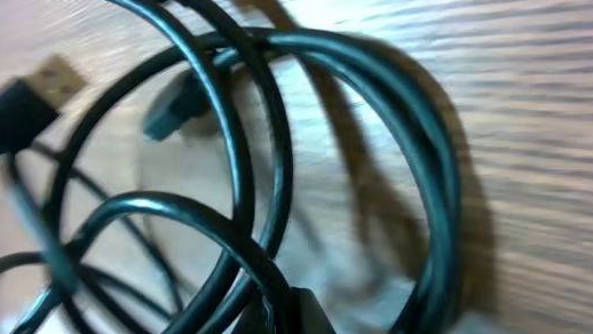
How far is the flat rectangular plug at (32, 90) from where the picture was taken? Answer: About 9.9 cm.
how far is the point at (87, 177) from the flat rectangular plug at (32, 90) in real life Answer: Around 12.4 cm, point to point.
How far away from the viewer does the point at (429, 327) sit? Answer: It's 8.8 cm away.
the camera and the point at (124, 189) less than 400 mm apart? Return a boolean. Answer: true
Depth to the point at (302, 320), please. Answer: Roughly 7.3 cm.
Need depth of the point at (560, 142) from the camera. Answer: Maybe 7.3 cm.
